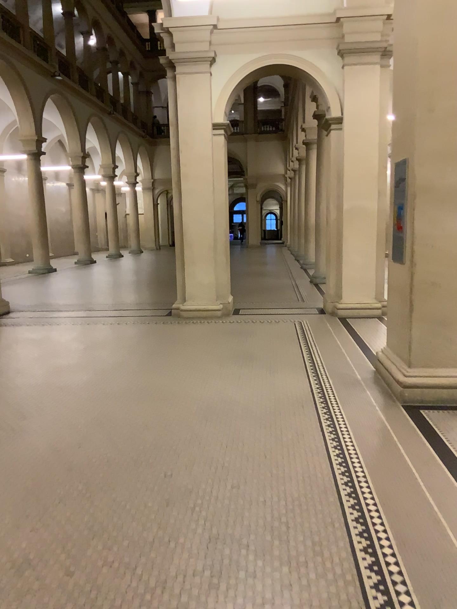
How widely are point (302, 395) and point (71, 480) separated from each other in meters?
2.17

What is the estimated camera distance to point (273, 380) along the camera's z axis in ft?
16.1

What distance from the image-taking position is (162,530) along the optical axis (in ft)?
8.54

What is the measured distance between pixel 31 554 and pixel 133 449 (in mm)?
1157

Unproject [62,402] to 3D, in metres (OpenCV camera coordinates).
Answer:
(-1.45, 0.91, 4.43)

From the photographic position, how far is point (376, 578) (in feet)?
7.27

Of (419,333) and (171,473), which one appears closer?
(171,473)

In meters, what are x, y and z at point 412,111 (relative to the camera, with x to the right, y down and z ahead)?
(1.56, -1.58, 4.29)

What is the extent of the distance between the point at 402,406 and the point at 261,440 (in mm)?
1327

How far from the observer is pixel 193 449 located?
11.6ft

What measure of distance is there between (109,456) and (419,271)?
285 centimetres

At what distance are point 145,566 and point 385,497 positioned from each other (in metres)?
1.38

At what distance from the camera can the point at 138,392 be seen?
4641 millimetres

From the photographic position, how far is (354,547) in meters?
2.43

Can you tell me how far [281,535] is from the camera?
2.54m

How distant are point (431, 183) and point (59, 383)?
3.78m

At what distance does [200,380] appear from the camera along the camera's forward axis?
4941mm

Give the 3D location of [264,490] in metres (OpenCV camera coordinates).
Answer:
(0.22, 1.13, 2.98)

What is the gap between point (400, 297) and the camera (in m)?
4.36

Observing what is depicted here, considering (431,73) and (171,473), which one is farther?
(431,73)
